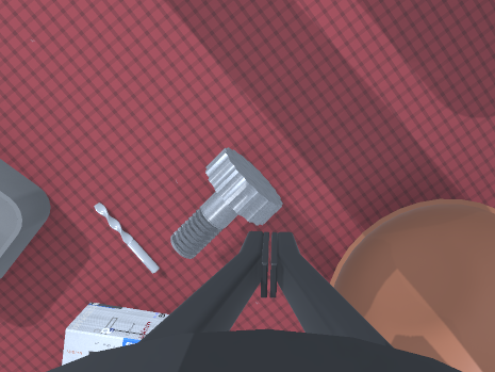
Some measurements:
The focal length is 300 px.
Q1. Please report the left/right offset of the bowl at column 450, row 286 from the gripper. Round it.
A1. Right by 13 centimetres

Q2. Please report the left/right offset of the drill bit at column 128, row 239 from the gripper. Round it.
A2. Left by 10 centimetres

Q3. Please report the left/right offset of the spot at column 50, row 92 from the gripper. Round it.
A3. Left by 14 centimetres

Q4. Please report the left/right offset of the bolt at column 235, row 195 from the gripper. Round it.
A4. Left by 2 centimetres

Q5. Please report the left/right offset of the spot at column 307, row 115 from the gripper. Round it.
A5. Right by 2 centimetres

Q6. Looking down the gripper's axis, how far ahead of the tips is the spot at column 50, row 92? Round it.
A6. 8 centimetres

